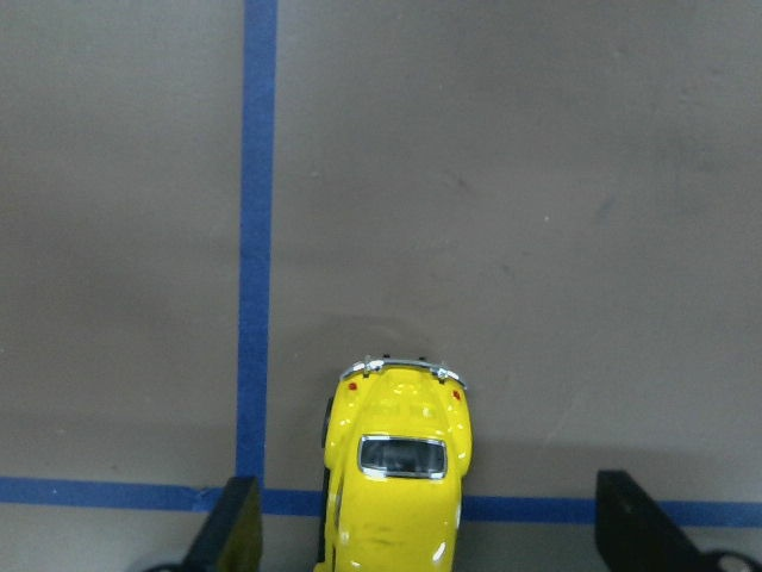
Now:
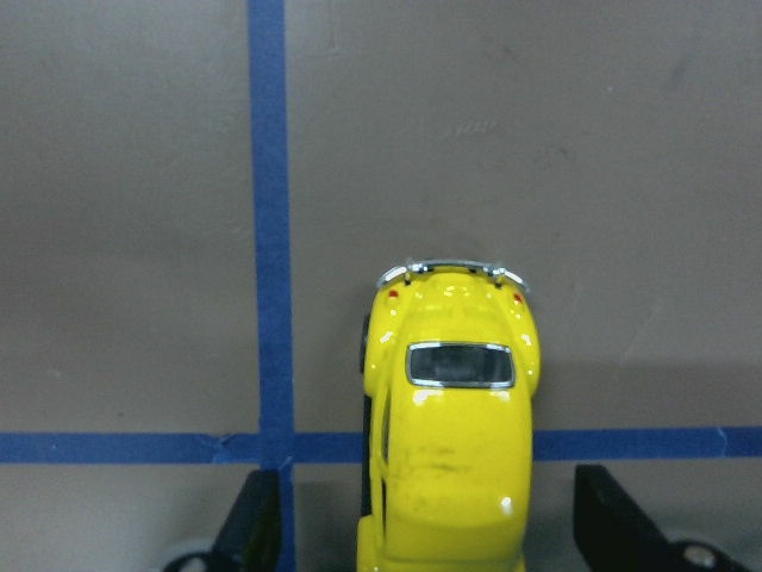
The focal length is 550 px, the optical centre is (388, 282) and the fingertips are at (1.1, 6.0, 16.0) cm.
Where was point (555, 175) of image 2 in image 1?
[497, 287]
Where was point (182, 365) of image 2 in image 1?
[170, 428]
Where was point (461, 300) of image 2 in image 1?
[408, 398]
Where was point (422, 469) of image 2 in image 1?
[365, 542]
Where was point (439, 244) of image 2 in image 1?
[396, 338]
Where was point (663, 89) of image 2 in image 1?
[591, 221]
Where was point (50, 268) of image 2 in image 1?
[61, 342]
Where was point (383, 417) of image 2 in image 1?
[338, 492]
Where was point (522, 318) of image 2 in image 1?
[458, 413]
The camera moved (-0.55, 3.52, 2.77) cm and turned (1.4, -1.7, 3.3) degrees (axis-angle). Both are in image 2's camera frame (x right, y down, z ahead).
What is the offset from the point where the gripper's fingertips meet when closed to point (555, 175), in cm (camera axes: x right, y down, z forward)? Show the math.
Match in image 1: (497, 287)
Lens distortion: small
Without the rotation = (497, 287) rotated by (-1.4, 1.7, -3.3) degrees = (515, 294)
Disparity in y = 294 - 175 = 119 px
Pixels from centre = 294 - 282 = 12 px
Depth = (focal length * move down - pixels from centre * move ahead) / disparity = (550 * 3.52 - 12 * 2.77) / 119 = (1936 - 33.24) / 119 = 1902.76 / 119 = 16.0 cm
Right of the camera = (x - centre x) * depth / focal length = (555 - 388) * 16.0 / 550 = 4.9 cm
Down from the camera = (y - centre y) * depth / focal length = (175 - 282) * 16.0 / 550 = -3.1 cm
From the fingertips = (right, down, depth) - fingertips = (4.9, -3.1, 16.0) - (1.1, 6.0, 16.0) = (3.8, -9.1, 0.0) cm
Would closing now pinch that exact spot? no
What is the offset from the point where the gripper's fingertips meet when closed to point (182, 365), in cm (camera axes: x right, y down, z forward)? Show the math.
Match in image 1: (170, 428)
Lens distortion: small
Without the rotation = (170, 428) rotated by (-1.4, 1.7, -3.3) degrees = (196, 453)
Disparity in y = 453 - 365 = 88 px
Pixels from centre = 453 - 282 = 171 px
Depth = (focal length * move down - pixels from centre * move ahead) / disparity = (550 * 3.52 - 171 * 2.77) / 88 = (1936 - 473.67) / 88 = 1462.33 / 88 = 16.6 cm
Right of the camera = (x - centre x) * depth / focal length = (182 - 388) * 16.6 / 550 = -6.2 cm
Down from the camera = (y - centre y) * depth / focal length = (365 - 282) * 16.6 / 550 = 2.5 cm
From the fingertips = (right, down, depth) - fingertips = (-6.2, 2.5, 16.6) - (1.1, 6.0, 16.0) = (-7.3, -3.5, 0.6) cm
Would closing now pinch that exact spot? no
